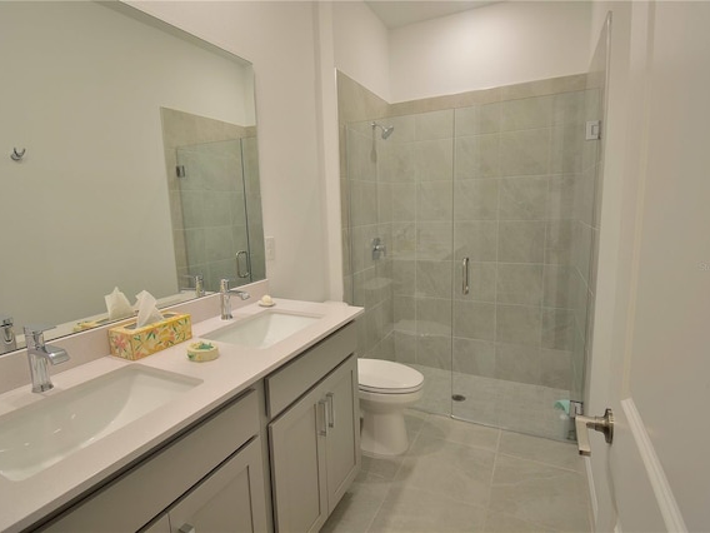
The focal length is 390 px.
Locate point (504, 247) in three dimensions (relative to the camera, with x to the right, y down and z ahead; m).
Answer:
(1.09, -0.14, 2.86)

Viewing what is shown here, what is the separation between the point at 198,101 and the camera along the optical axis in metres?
1.65

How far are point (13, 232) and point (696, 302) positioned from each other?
4.84 feet

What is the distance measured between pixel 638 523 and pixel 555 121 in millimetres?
2590

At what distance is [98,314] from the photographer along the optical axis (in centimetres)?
128

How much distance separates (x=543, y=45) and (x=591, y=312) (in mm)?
1911

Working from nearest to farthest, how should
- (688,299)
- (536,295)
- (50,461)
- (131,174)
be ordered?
1. (688,299)
2. (50,461)
3. (131,174)
4. (536,295)

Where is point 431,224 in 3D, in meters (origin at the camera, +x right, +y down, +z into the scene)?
(0.59, -0.32, 2.99)

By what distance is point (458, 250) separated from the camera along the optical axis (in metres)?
2.93

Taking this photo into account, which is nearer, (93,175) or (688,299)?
(688,299)

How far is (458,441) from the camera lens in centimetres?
232

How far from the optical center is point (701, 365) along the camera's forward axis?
37cm

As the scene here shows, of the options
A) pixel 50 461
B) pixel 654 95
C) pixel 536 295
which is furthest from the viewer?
pixel 536 295

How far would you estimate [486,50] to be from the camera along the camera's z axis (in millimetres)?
2868

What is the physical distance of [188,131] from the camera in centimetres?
160

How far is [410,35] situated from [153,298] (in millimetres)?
2827

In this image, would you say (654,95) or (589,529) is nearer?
(654,95)

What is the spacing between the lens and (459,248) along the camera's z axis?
2.92 m

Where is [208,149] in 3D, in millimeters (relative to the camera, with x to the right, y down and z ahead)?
(-654, -520, 1704)

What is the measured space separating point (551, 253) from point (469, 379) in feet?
3.69

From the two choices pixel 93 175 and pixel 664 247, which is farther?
pixel 93 175

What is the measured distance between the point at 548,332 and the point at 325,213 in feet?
5.96

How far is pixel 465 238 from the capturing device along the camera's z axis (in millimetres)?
2910
